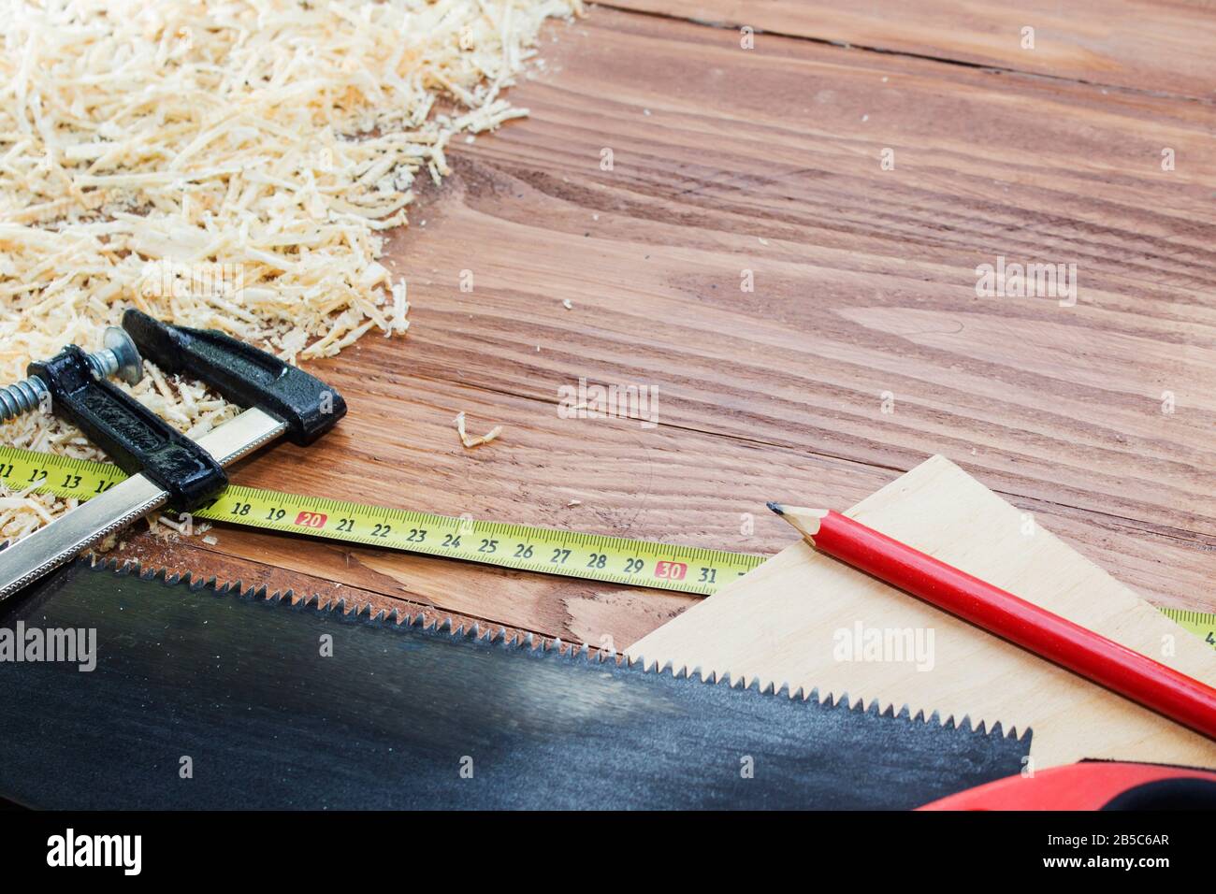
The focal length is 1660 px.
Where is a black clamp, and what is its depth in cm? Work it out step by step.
Position in the image: (157, 434)
Opposite edges: (52, 403), (344, 403)
Apparent span = 344 - 52 = 292 px
True span ≈ 8.0 cm
Depth = focal length × true span / apparent span = 1660 × 8.0 / 292 = 45.5 cm
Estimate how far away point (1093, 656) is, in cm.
40.2
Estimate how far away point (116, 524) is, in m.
0.431
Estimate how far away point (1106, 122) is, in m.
0.543
